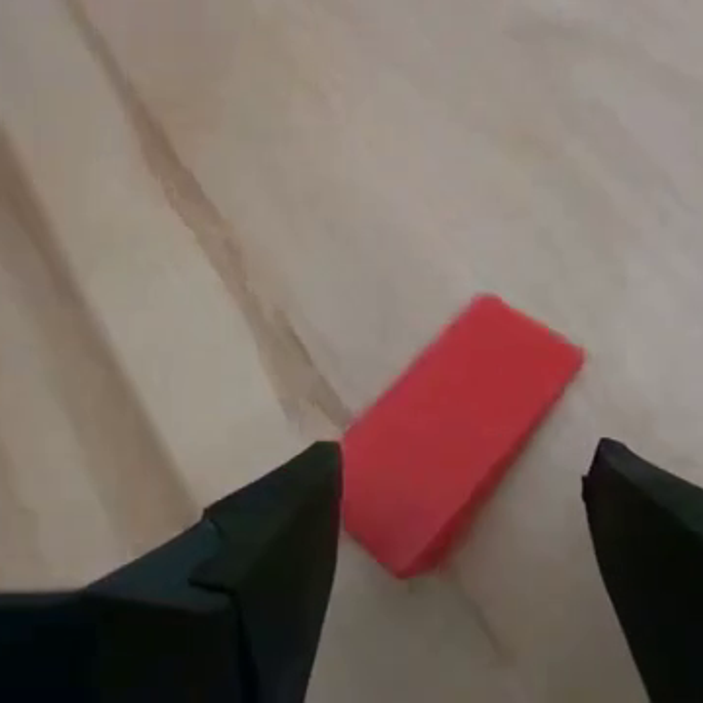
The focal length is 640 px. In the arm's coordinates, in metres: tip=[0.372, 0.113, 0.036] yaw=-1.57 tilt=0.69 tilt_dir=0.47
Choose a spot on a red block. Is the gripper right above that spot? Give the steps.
Red block: at (432, 442)
Going straight down, the gripper lands at: (507, 472)
Offset right in the picture ≈ -0.014 m
Offset up in the picture ≈ 0.007 m
Picture right, in the arm's axes = (cos(yaw), sin(yaw)) = (cos(-1.57), sin(-1.57)) = (0.001, -1.000)
Picture up, in the arm's axes = (-sin(yaw), cos(yaw)) = (1.000, 0.001)
Move = offset right × picture right + offset up × picture up = -0.014 × (0.001, -1.000) + 0.007 × (1.000, 0.001) = (0.007, 0.014) m
Target = tip + move = (0.372, 0.113) + (0.007, 0.014) = (0.379, 0.127) m
Length of the move = √(0.007² + 0.014²) = 0.016 m
Lined up (within 0.02 m)? 0.016 < 0.02, so yes
